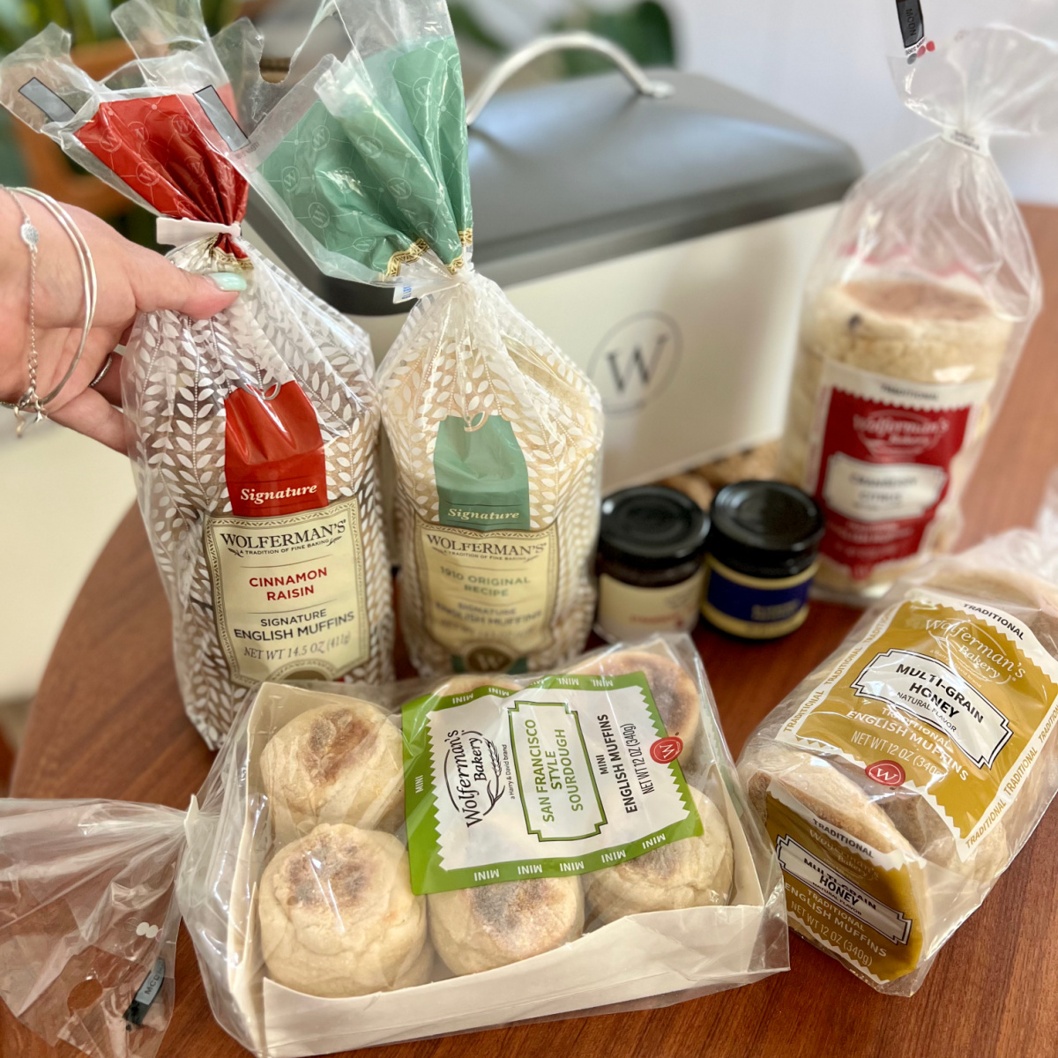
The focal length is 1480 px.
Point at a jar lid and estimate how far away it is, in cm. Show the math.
Location: (765, 528)
Edge pixels: (710, 520), (821, 536)
Size in the image = sqrt((821 - 710)^2 + (536 - 520)^2) = 112 px
Physical size: about 5.2 cm
Distance = focal length * physical size / size in the image = 1480 * 5.2 / 112 = 68.7 cm
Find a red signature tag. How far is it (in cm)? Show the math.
Location: (273, 453)
Edge pixels: (258, 390), (281, 513)
Size in the image = sqrt((281 - 258)^2 + (513 - 390)^2) = 125 px
Physical size: about 5.0 cm
Distance = focal length * physical size / size in the image = 1480 * 5.0 / 125 = 59.2 cm
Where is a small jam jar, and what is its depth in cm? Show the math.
Location: (761, 559)
Edge pixels: (749, 638), (772, 481)
Size in the image = sqrt((772 - 749)^2 + (638 - 481)^2) = 159 px
Physical size: about 7.4 cm
Distance = focal length * physical size / size in the image = 1480 * 7.4 / 159 = 68.9 cm
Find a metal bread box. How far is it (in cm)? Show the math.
Location: (641, 250)
Edge pixels: (252, 204), (798, 293)
Size in the image = sqrt((798 - 252)^2 + (293 - 204)^2) = 553 px
Physical size: about 27.1 cm
Distance = focal length * physical size / size in the image = 1480 * 27.1 / 553 = 72.5 cm
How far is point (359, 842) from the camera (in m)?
0.566
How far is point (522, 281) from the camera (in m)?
0.671
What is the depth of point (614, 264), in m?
0.692
